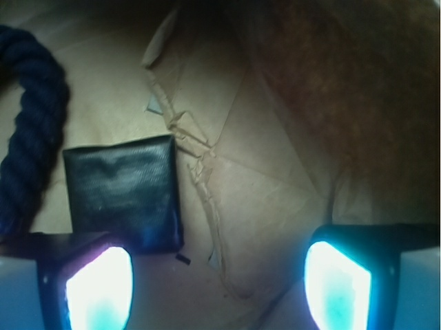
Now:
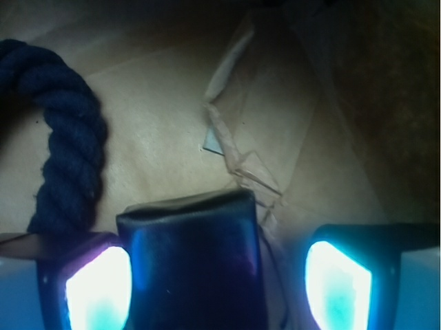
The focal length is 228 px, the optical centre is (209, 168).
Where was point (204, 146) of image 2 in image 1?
[147, 107]
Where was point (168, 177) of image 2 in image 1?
[116, 131]
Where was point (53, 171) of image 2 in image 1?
[21, 120]
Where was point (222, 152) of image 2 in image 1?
[162, 111]
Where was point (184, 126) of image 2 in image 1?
[131, 91]
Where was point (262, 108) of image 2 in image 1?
[197, 77]
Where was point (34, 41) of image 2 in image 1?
[16, 25]
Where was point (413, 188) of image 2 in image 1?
[328, 145]
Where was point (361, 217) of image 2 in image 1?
[282, 170]
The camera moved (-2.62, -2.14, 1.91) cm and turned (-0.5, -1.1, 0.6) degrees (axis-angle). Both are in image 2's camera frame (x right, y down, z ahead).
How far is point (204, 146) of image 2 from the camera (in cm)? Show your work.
In image 1: (147, 107)
Lens distortion: small
Corrected for the turn = (147, 107) rotated by (0.5, 1.1, -0.6) degrees = (151, 106)
Shift in x = 151 − 204 = -53 px
Pixels from centre = 151 − 209 = -58 px
Depth = (focal length × move right − pixels from centre × move ahead) ÷ shift = (228 × (-2.62) − (-58) × 1.91) ÷ (-53) = (-597.36 − (-110.78)) ÷ (-53) = -486.58 ÷ (-53) = 9.2 cm
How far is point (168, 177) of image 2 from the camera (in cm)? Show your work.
In image 1: (116, 131)
Lens distortion: small
Corrected for the turn = (116, 131) rotated by (0.5, 1.1, -0.6) degrees = (121, 130)
Shift in x = 121 − 168 = -47 px
Pixels from centre = 121 − 209 = -88 px
Depth = (focal length × move right − pixels from centre × move ahead) ÷ shift = (228 × (-2.62) − (-88) × 1.91) ÷ (-47) = (-597.36 − (-168.08)) ÷ (-47) = -429.28 ÷ (-47) = 9.1 cm
